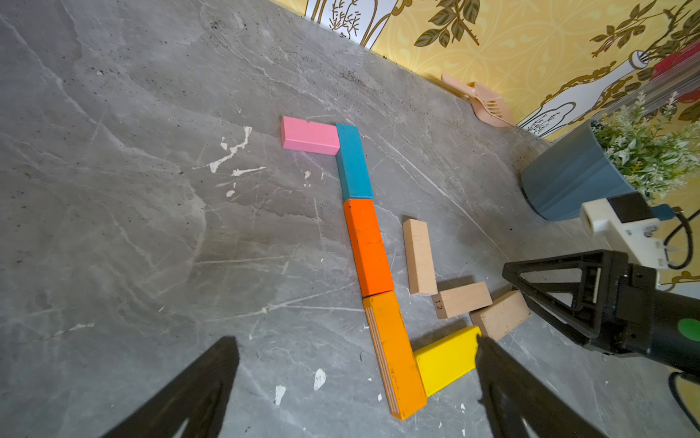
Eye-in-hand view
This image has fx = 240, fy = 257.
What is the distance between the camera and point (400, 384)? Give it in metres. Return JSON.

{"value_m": 0.196}

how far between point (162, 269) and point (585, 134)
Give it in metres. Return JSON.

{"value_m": 0.533}

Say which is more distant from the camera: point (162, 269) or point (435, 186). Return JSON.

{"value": "point (435, 186)"}

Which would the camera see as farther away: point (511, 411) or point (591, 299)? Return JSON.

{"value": "point (591, 299)"}

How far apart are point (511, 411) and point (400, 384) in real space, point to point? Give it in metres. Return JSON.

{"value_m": 0.137}

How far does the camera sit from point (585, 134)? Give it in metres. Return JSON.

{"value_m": 0.362}

